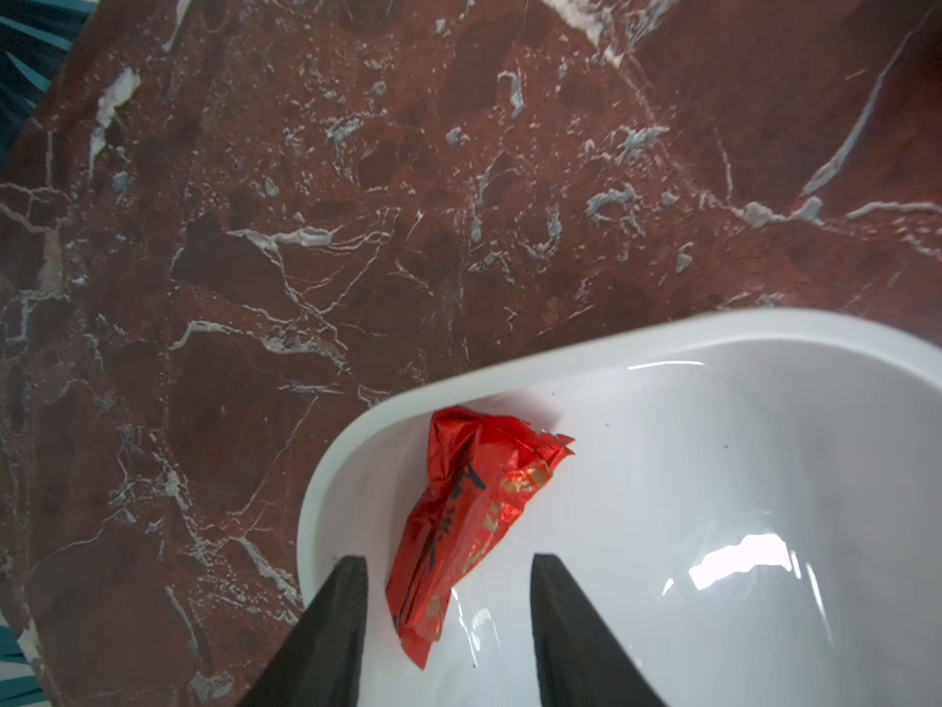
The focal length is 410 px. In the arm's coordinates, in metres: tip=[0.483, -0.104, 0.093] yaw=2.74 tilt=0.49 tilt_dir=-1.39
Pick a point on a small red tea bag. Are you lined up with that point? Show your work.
Small red tea bag: at (494, 460)
Where the gripper would land: (475, 511)
Offset right in the picture: about 0.004 m
Offset up in the picture: about 0.013 m
Picture right, in the arm's axes = (cos(yaw), sin(yaw)) = (cos(2.74), sin(2.74)) = (-0.920, 0.391)
Picture up, in the arm's axes = (-sin(yaw), cos(yaw)) = (-0.391, -0.920)
Move = offset right * picture right + offset up * picture up = 0.004 * (-0.920, 0.391) + 0.013 * (-0.391, -0.920) = (-0.009, -0.010) m
Target = tip + move = (0.483, -0.104) + (-0.009, -0.010) = (0.474, -0.114) m
Length of the move = sqrt((-0.009)^2 + (-0.010)^2) = 0.013 m
Lined up (within 0.02 m)? 0.013 < 0.02, so yes
